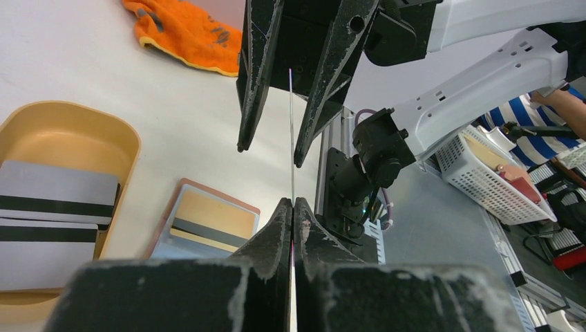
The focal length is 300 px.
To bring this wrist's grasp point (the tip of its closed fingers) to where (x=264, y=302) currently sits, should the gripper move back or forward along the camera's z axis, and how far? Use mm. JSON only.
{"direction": "back", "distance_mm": 102}

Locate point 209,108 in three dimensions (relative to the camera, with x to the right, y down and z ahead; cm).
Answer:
(-13.7, -9.1, 46.2)

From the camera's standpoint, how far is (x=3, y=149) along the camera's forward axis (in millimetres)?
249

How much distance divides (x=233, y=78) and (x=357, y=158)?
27.5 centimetres

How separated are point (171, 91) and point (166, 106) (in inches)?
1.49

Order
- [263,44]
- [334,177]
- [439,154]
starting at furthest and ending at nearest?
[439,154] → [334,177] → [263,44]

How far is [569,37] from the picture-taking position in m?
0.324

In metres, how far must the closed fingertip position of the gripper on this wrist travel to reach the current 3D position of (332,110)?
0.083

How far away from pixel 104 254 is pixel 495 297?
27.4cm

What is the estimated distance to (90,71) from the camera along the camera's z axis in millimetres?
380

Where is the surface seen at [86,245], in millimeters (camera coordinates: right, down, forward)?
(-173, 64, 241)

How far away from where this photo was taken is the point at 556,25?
33.7 centimetres

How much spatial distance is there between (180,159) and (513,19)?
39.4cm

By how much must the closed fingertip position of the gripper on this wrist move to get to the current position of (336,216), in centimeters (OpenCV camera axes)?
(6.1, 5.6, 30.1)

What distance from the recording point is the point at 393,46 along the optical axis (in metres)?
0.266

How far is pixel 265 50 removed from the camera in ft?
0.509

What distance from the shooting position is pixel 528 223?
885 mm

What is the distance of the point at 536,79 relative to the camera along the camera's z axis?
0.347 m

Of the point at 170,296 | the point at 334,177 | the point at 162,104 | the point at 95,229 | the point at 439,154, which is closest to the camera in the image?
the point at 170,296

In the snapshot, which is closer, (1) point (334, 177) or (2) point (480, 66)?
(2) point (480, 66)

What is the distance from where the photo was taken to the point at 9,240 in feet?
0.713

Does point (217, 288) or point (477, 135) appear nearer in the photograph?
point (217, 288)

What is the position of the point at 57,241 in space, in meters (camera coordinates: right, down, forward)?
(-0.189, 0.058, 0.233)

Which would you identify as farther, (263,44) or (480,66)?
(480,66)

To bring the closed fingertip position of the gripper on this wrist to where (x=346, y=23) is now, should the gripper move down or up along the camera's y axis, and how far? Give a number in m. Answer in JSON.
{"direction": "up", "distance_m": 0.095}

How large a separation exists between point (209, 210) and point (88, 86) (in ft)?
0.723

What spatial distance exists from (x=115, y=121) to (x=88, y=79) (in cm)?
11.7
